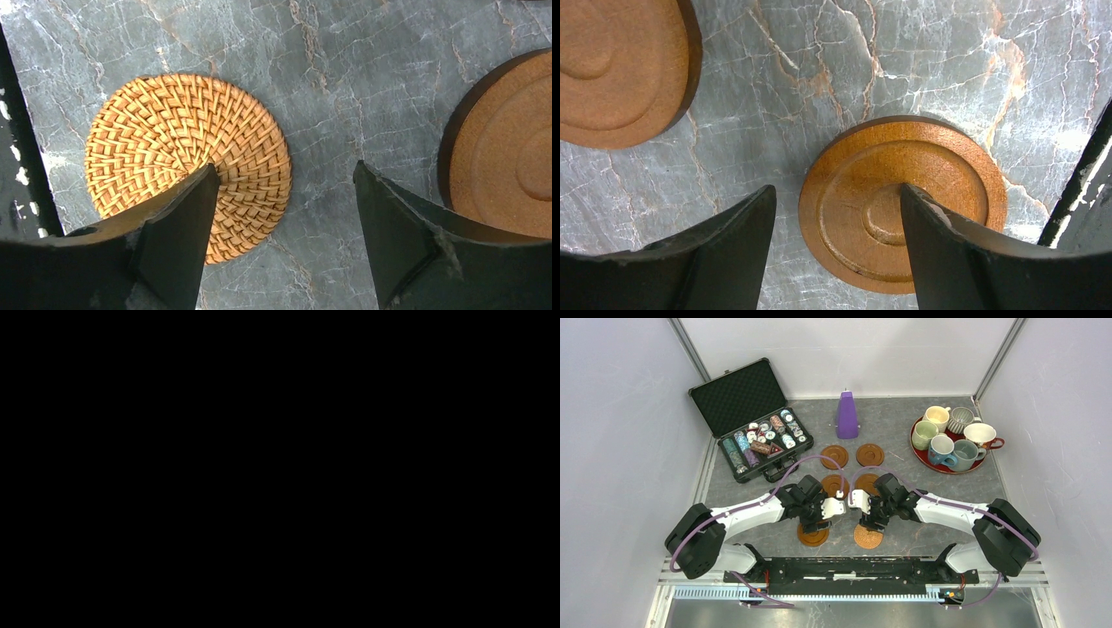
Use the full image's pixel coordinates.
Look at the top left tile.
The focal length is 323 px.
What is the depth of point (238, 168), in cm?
15.5
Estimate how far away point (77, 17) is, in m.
0.14
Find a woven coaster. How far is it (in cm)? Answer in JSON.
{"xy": [170, 125], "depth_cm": 15.1}
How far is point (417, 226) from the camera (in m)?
0.08
